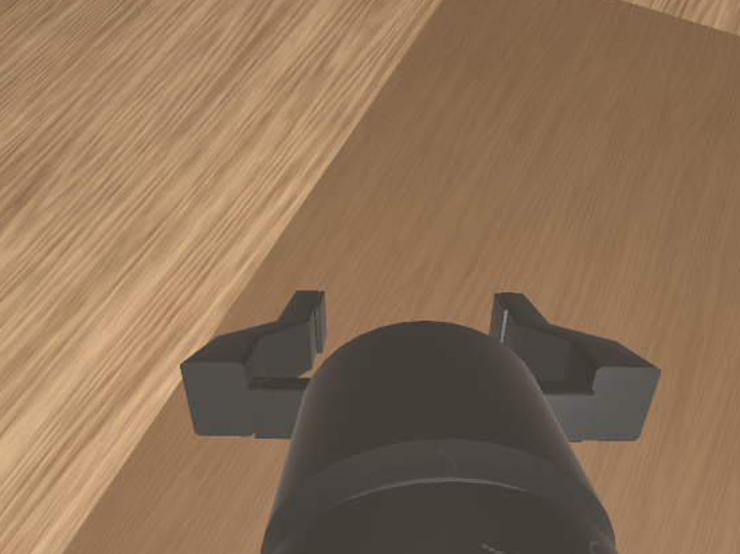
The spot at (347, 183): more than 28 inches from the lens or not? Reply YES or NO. NO.
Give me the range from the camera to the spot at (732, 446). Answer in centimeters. 22.2 centimeters.
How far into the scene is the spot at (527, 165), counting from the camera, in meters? 0.298 meters.
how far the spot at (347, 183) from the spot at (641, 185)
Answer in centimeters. 20.1 centimeters.
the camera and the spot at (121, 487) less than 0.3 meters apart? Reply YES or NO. YES.
